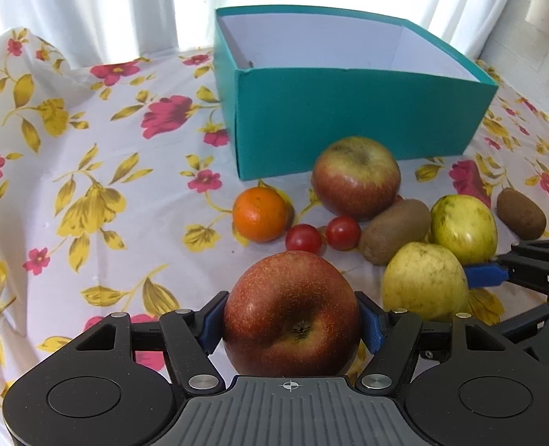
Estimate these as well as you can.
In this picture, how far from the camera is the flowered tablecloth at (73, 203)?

24.0 centimeters.

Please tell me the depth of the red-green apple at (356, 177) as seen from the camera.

19.9 centimeters.

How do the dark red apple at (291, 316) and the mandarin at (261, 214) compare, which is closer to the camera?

The dark red apple.

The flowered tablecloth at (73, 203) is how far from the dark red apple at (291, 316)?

25.3 centimeters.

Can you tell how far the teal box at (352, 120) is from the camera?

22.8 centimeters.

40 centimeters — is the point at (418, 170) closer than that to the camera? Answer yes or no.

Yes.

